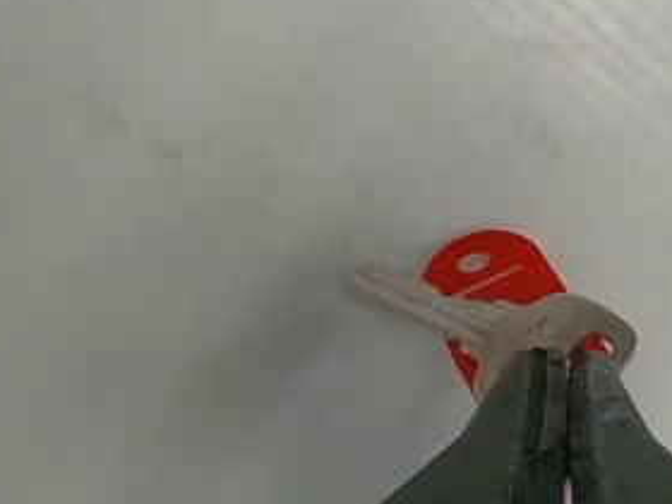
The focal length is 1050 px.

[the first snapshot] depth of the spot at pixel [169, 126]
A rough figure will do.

197 millimetres

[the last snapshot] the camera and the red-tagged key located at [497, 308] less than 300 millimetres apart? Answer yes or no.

Yes

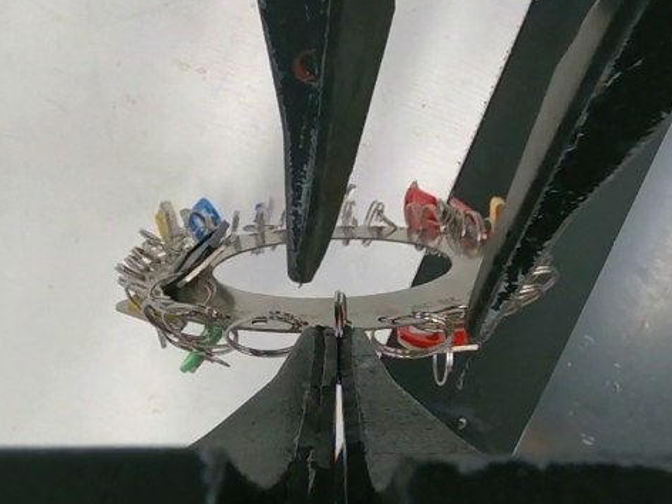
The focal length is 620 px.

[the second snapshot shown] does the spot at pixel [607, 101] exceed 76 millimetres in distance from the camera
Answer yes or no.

Yes

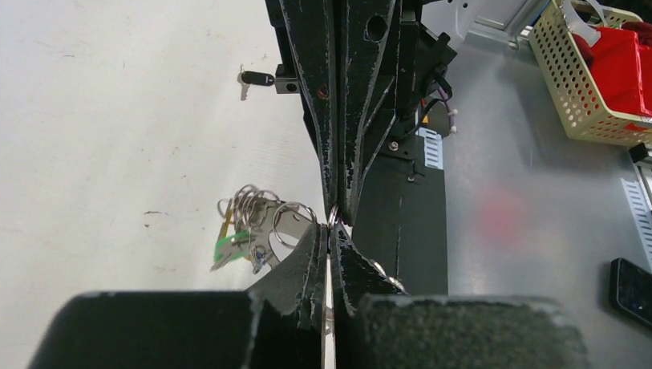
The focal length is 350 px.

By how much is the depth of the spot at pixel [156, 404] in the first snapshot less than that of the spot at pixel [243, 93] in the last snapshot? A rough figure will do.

293 millimetres

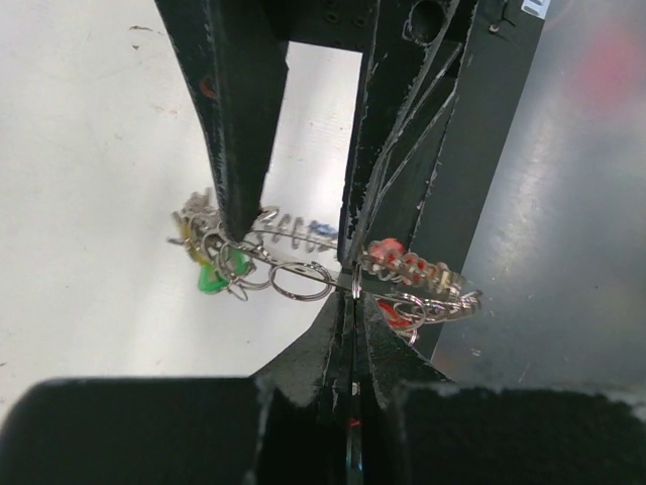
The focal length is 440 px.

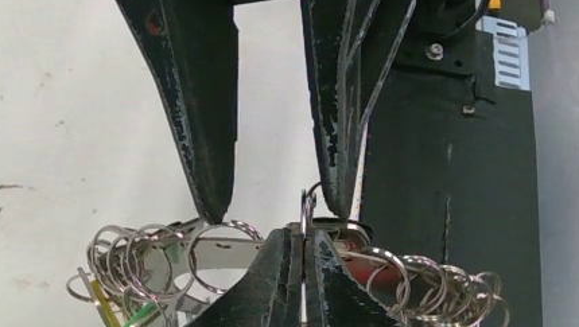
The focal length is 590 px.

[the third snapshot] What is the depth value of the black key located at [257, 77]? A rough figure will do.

509 millimetres

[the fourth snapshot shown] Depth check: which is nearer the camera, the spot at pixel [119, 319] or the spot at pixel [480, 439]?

The spot at pixel [480, 439]

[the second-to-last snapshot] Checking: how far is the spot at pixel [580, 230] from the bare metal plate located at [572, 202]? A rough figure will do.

36 millimetres

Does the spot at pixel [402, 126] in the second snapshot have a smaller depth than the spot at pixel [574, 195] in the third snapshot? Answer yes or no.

Yes

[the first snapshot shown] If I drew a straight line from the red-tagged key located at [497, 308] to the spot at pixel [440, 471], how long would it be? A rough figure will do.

92 millimetres

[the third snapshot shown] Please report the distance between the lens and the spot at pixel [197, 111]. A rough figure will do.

467 millimetres

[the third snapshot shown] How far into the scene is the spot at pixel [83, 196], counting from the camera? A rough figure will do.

387 millimetres

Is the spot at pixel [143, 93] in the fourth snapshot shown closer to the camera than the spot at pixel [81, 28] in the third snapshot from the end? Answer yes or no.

Yes

